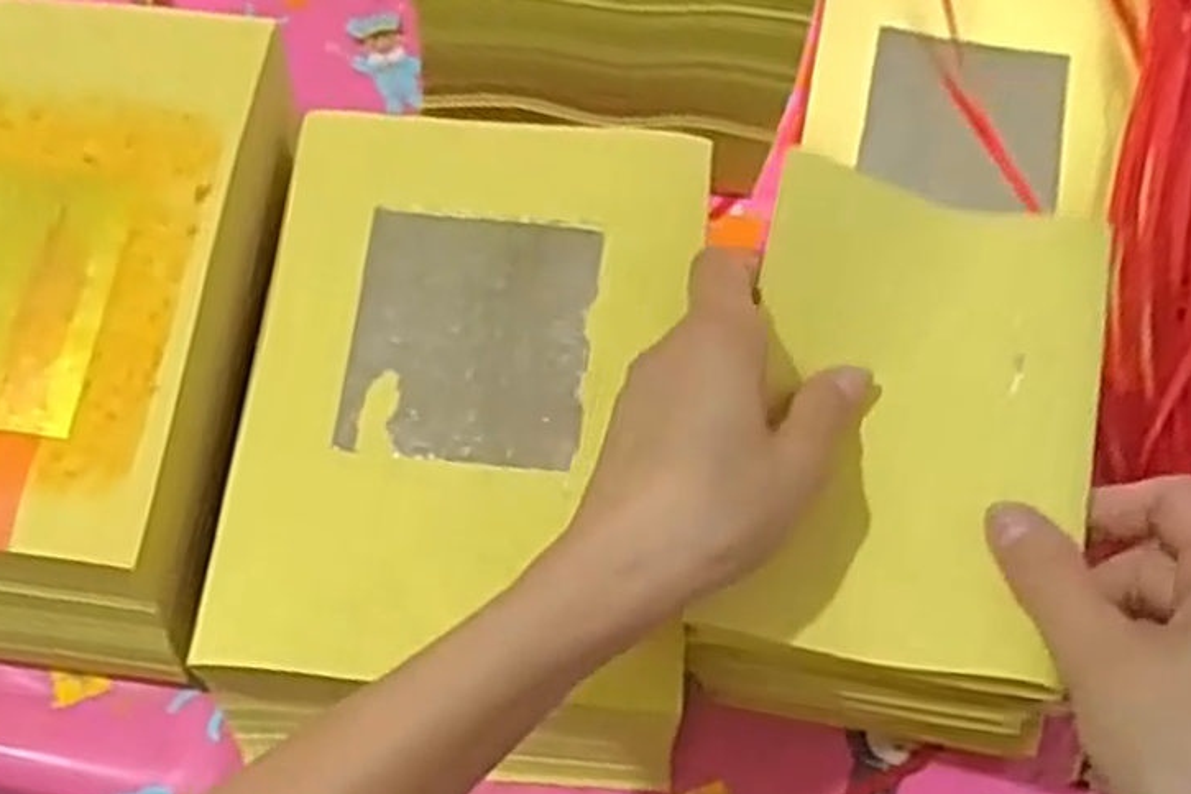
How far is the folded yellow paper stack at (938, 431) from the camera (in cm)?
40.0
